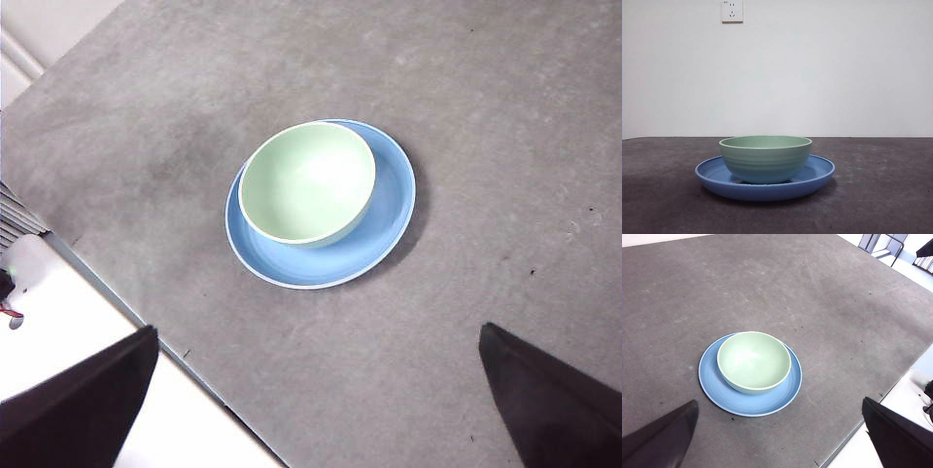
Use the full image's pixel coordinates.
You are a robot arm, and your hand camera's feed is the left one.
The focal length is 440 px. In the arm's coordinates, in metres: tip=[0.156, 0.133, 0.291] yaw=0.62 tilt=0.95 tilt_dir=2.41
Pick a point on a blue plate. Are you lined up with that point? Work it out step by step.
Blue plate: pixel (389, 219)
Spot straight below the gripper: (417, 443)
Error right in the picture ~ -0.004 m
Error up in the picture ~ 0.199 m
Picture right, in the arm's axes = (cos(yaw), sin(yaw)) = (cos(0.62), sin(0.62)) = (0.814, 0.581)
Picture up, in the arm's axes = (-sin(yaw), cos(yaw)) = (-0.581, 0.814)
Move = error right * picture right + error up * picture up = -0.004 * (0.814, 0.581) + 0.199 * (-0.581, 0.814) = (-0.119, 0.160) m
New position = tip + move = (0.156, 0.133) + (-0.119, 0.160) = (0.037, 0.293) m
Length of the move = sqrt((-0.119)**2 + 0.160**2) = 0.199 m
Lined up (within 0.02 m)? 0.199 >= 0.02, so no
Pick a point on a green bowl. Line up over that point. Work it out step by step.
Green bowl: pixel (307, 185)
Spot straight below the gripper: (417, 443)
Error right in the picture ~ -0.089 m
Error up in the picture ~ 0.253 m
Picture right, in the arm's axes = (cos(yaw), sin(yaw)) = (cos(0.62), sin(0.62)) = (0.814, 0.581)
Picture up, in the arm's axes = (-sin(yaw), cos(yaw)) = (-0.581, 0.814)
Move = error right * picture right + error up * picture up = -0.089 * (0.814, 0.581) + 0.253 * (-0.581, 0.814) = (-0.219, 0.154) m
New position = tip + move = (0.156, 0.133) + (-0.219, 0.154) = (-0.063, 0.287) m
Length of the move = sqrt((-0.219)**2 + 0.154**2) = 0.268 m
Lined up before moving (within 0.02 m)? 0.268 >= 0.02, so no
